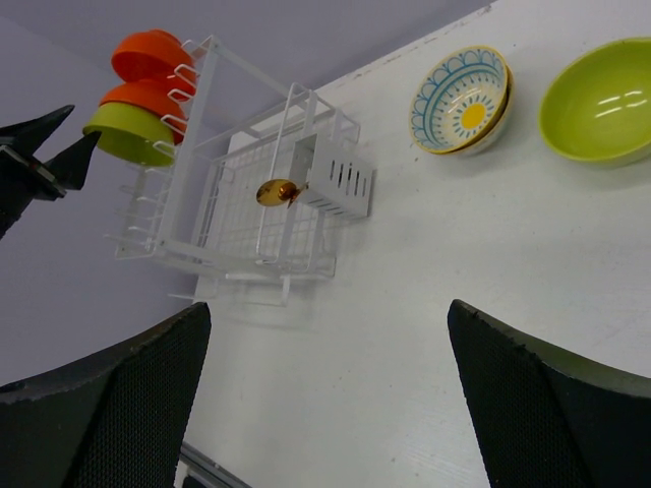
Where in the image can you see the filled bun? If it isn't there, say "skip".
skip
